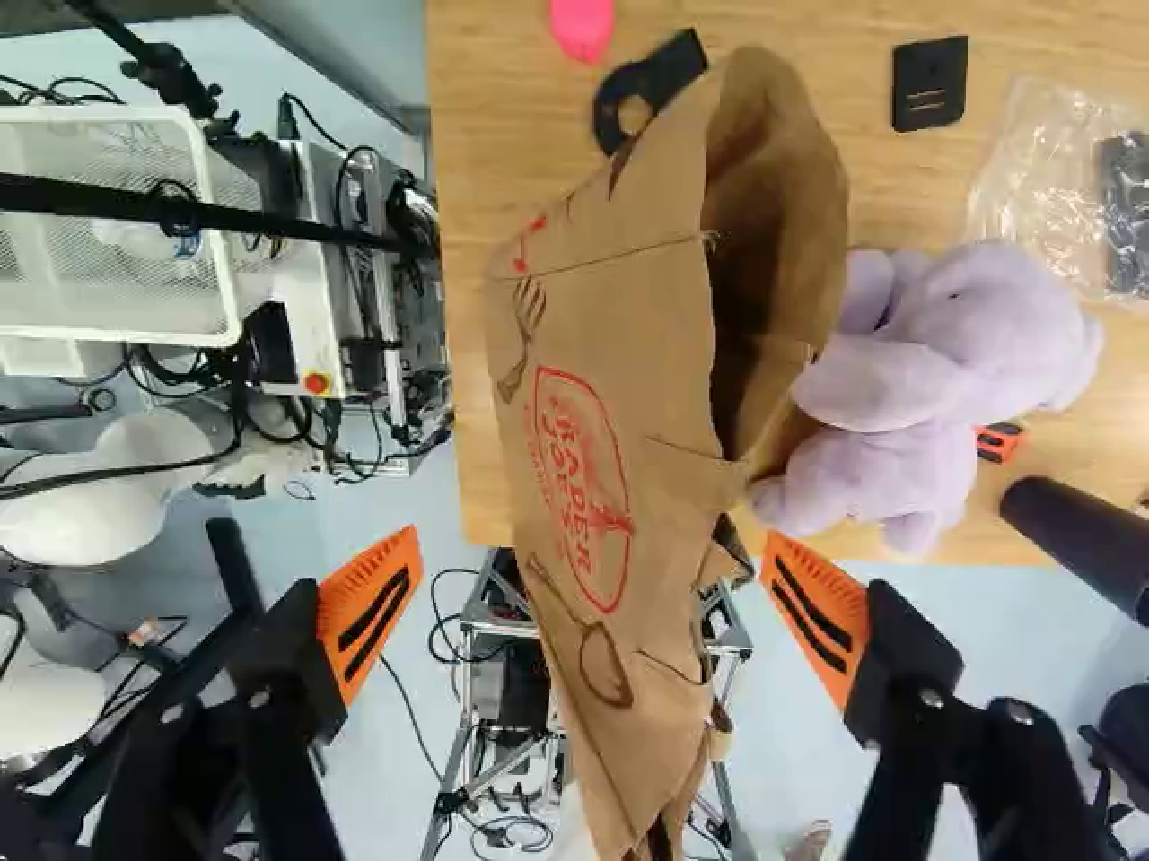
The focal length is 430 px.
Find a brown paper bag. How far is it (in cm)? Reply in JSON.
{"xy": [659, 305], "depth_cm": 16.1}
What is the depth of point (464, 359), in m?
0.46
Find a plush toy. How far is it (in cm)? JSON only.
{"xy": [966, 339], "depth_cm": 28.1}
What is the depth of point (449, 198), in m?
0.40
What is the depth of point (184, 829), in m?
0.09
